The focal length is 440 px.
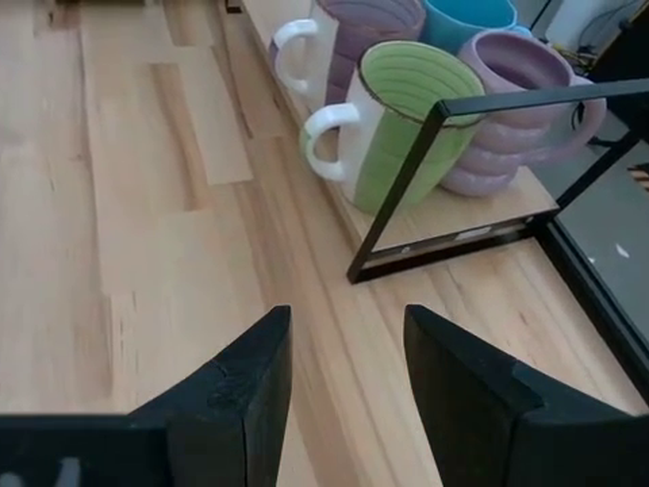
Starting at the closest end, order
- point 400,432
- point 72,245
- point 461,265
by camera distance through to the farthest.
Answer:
point 400,432, point 72,245, point 461,265

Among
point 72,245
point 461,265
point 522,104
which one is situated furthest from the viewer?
point 461,265

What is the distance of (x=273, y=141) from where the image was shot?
0.432 metres

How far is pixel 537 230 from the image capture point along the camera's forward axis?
425mm

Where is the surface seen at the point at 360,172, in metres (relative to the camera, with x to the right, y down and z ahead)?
(0.024, -0.049, 0.301)

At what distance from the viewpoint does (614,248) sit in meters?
1.646

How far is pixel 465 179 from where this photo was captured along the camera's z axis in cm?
35.4

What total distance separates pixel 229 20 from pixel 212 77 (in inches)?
4.53

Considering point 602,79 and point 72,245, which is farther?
point 602,79

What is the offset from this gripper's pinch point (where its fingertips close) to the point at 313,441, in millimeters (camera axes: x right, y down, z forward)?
(-15, 111, 175)

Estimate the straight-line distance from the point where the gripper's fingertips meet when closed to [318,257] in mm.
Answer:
257

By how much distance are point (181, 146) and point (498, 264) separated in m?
0.311

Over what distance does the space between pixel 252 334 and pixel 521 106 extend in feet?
0.669

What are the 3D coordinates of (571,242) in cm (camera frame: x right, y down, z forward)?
(22.8, -0.1, 40.8)

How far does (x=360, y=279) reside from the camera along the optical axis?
1.187 feet

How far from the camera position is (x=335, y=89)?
1.102 feet

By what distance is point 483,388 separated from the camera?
0.068 metres

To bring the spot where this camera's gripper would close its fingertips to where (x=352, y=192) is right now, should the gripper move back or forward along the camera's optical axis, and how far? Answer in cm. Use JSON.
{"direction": "forward", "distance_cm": 21.8}

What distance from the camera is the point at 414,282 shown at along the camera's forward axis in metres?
0.372

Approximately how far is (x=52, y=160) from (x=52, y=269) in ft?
0.363

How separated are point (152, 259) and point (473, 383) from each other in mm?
307

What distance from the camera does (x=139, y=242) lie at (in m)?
0.339

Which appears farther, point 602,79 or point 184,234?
point 602,79

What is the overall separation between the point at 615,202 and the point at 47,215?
6.654 ft

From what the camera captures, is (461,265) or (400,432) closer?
(400,432)

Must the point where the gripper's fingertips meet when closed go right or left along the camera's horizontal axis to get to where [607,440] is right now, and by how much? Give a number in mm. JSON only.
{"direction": "right", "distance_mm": 22}

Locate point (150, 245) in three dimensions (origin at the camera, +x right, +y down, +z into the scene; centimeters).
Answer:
(-13.7, 0.2, 34.0)
